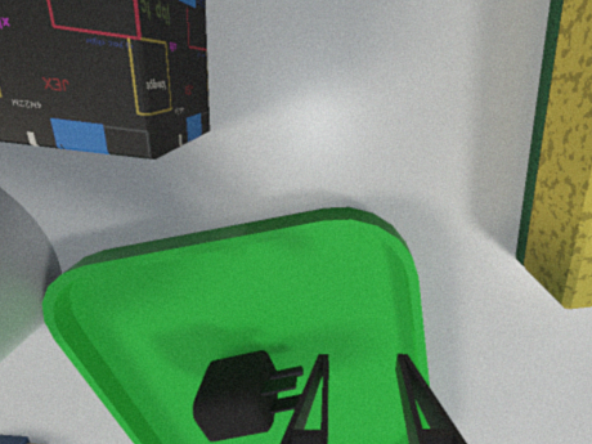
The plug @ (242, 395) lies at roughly 140 mm from the camera.
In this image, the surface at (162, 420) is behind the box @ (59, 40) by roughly 119 mm.
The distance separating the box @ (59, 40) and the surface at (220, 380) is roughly 135 mm.
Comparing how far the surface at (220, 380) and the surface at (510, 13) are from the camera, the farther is the surface at (220, 380).
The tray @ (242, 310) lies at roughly 156 mm from the camera.
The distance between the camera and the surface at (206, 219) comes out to 141 mm.
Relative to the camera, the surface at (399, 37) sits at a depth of 105 mm.
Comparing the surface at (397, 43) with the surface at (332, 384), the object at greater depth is the surface at (332, 384).
